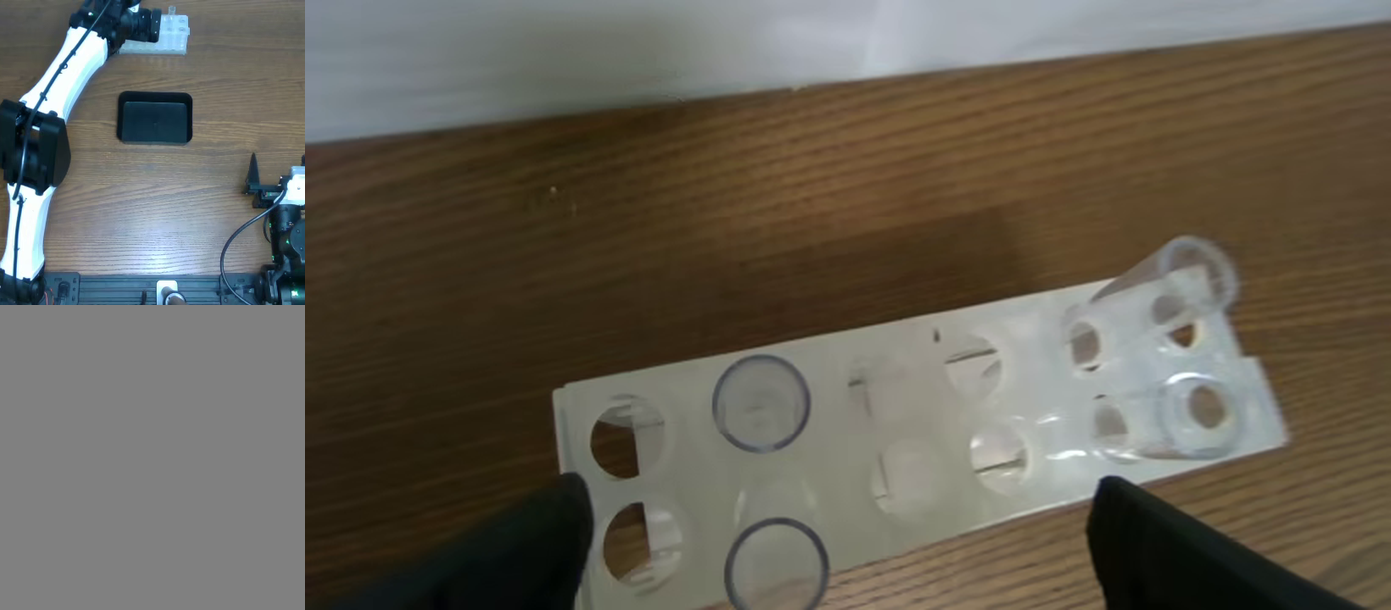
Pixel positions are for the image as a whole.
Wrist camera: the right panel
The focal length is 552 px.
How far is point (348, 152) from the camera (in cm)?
22.9
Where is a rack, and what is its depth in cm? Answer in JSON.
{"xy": [899, 447], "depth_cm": 13.7}
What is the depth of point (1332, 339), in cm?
26.5
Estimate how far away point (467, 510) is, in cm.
19.6
